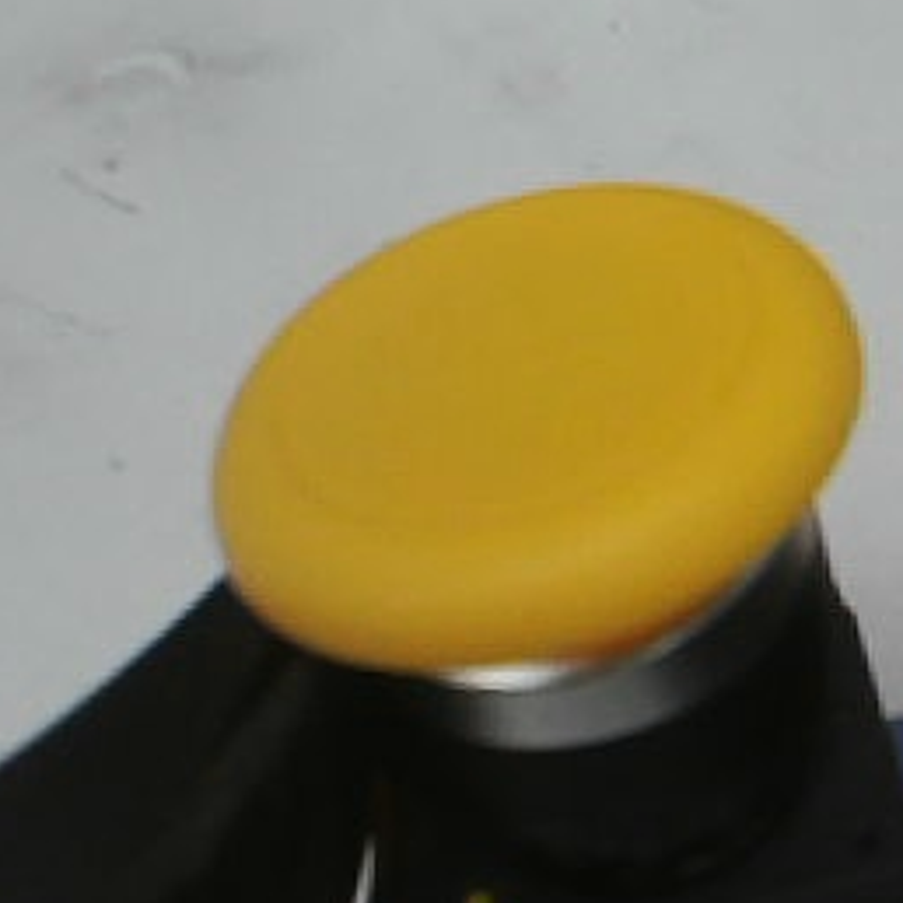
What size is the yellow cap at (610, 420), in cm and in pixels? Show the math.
True size ≈ 3.7 cm
Opposite edges: (223, 452), (855, 400)
Apparent size = √((855 - 223)² + (452 - 400)²) = 634 px
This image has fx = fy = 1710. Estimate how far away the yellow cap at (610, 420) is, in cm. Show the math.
Distance = focal length · true size / apparent size = 1710 · 3.7 / 634 = 10.0 cm
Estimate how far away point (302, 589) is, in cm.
9.3
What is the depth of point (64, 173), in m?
0.220
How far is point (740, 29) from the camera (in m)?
0.242
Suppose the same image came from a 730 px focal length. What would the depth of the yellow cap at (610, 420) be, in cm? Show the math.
Distance = focal length · true size / apparent size = 730 · 3.7 / 634 = 4.3 cm
